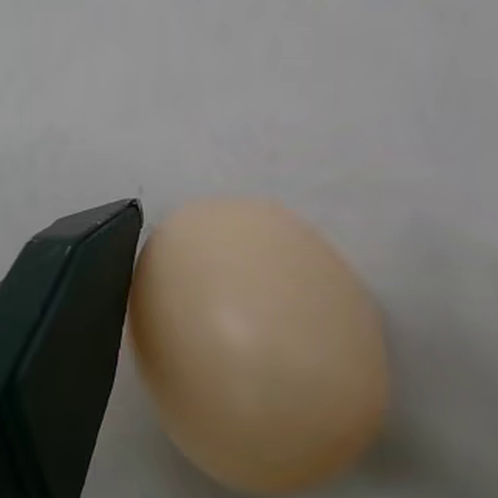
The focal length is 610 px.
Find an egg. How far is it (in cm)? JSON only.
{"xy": [260, 347], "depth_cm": 8.0}
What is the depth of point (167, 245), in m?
0.093
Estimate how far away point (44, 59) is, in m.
0.135
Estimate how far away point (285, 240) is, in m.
0.091
